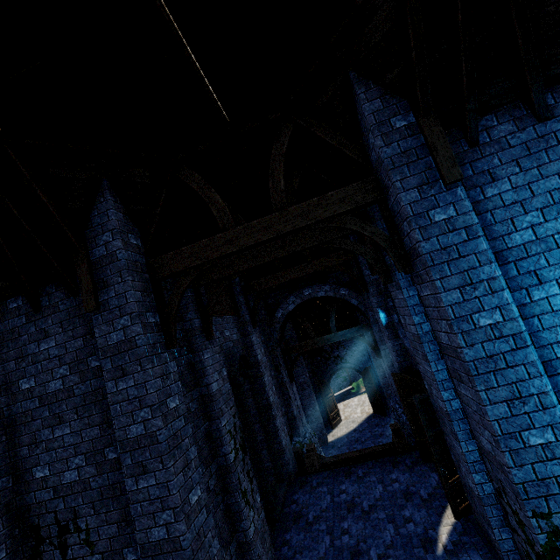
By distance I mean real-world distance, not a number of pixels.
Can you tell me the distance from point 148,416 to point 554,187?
6.76 m

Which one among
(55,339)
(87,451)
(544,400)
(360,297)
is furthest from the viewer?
(360,297)

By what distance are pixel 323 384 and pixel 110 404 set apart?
18158 millimetres

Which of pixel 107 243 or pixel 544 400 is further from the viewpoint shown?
pixel 107 243

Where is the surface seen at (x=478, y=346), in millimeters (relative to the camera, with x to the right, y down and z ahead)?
(2546, 849, 3598)

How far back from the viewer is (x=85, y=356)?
4.98 metres

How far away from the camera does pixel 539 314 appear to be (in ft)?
12.3

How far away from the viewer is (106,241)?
4.80 m

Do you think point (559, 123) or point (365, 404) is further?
point (365, 404)

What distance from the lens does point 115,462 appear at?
15.3 ft

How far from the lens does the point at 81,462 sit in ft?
15.7

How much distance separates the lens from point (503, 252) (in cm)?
391

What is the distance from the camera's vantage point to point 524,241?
388 centimetres

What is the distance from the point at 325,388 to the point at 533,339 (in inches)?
728

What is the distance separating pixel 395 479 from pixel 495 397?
20.3ft

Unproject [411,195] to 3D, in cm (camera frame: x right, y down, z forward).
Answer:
(185, -119, 394)

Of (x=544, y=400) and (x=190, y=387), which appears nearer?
(x=544, y=400)

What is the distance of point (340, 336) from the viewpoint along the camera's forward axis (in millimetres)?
13297

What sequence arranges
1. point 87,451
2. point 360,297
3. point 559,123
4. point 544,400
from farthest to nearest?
point 360,297 → point 87,451 → point 559,123 → point 544,400

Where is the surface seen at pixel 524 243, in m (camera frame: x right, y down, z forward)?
(3.38, -0.50, 3.87)

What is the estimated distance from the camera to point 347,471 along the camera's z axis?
9.08m

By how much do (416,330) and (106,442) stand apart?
19.5 ft

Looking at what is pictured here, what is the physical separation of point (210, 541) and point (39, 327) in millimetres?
4779
